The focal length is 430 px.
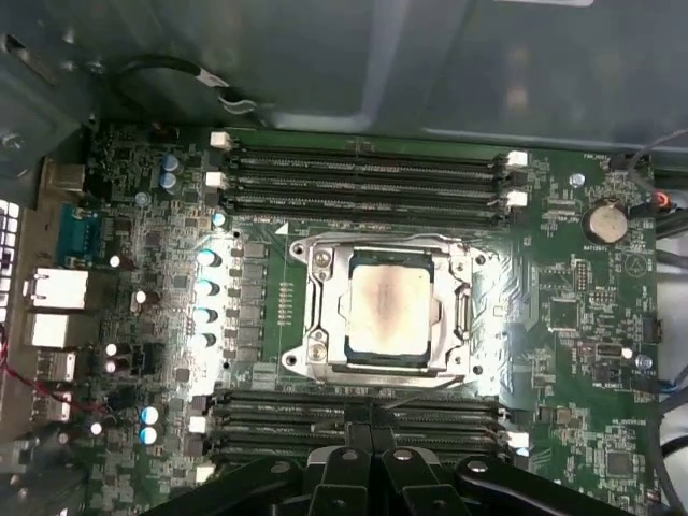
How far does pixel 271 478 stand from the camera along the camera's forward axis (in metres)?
0.10

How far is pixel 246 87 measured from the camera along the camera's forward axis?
19.5cm

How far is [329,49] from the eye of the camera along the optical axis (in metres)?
0.16

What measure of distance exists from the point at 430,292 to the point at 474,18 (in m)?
0.12

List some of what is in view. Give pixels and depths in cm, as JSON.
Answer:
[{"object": "socket", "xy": [312, 311], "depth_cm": 21.6}, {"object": "cpu", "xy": [391, 302], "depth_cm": 21.3}]

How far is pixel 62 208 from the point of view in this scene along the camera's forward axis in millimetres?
207

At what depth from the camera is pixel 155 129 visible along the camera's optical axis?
0.21m

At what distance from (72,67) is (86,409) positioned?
151 mm

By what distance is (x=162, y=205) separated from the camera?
22.2 centimetres

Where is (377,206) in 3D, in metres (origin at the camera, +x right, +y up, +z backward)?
(0.019, 0.030, -0.224)

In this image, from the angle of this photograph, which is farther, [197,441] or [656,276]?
[656,276]

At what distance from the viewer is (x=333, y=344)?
0.21 m

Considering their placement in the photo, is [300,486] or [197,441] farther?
[197,441]

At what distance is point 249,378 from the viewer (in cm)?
21.5

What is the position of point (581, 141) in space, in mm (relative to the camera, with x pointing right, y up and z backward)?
(127, 65, -225)

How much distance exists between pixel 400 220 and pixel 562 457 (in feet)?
0.48

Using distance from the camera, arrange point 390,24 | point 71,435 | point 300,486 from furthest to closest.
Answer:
point 71,435 > point 390,24 > point 300,486
